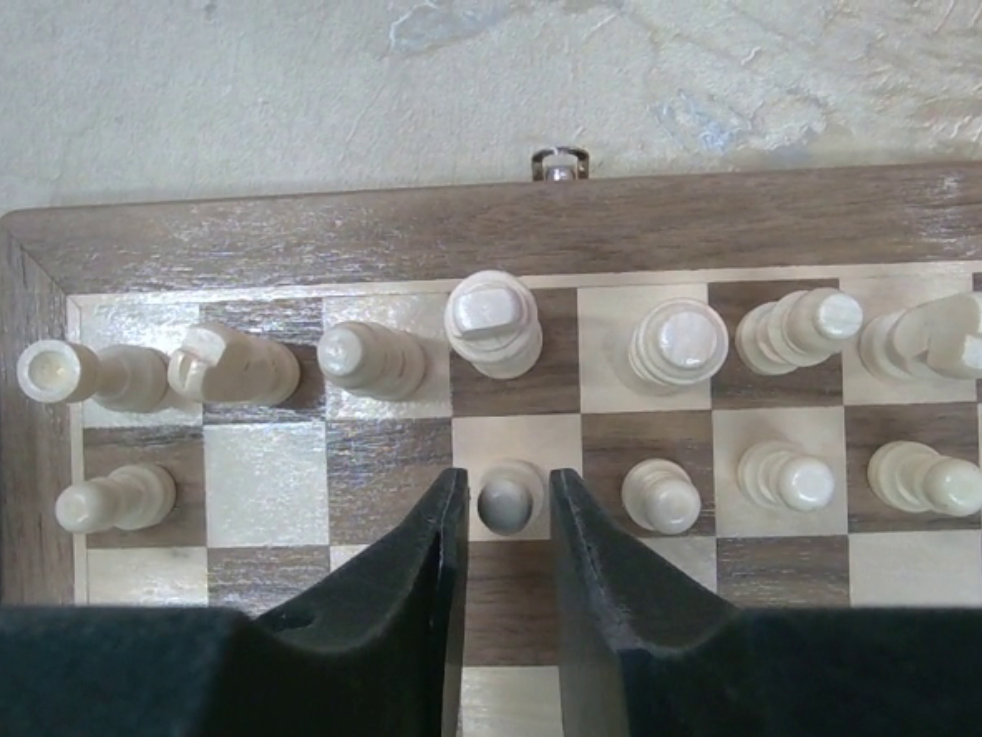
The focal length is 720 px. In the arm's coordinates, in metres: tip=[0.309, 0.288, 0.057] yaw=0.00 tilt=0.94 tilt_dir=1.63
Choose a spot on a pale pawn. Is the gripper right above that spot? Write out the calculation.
Pale pawn: at (919, 480)
Going straight down, the gripper lands at: (510, 481)
Offset right in the image ~ 0.084 m
Offset up in the image ~ 0.001 m
Image right, in the arm's axes = (cos(yaw), sin(yaw)) = (cos(0.00), sin(0.00)) = (1.000, 0.000)
Image up, in the arm's axes = (-sin(yaw), cos(yaw)) = (0.000, 1.000)
Move = offset right * image right + offset up * image up = 0.084 * (1.000, 0.000) + 0.001 * (0.000, 1.000) = (0.084, 0.001) m
Goal = tip + move = (0.309, 0.288) + (0.084, 0.001) = (0.393, 0.289) m
Distance to move = sqrt(0.084**2 + 0.001**2) = 0.084 m
Lined up (within 0.02 m)? 0.084 >= 0.02, so no
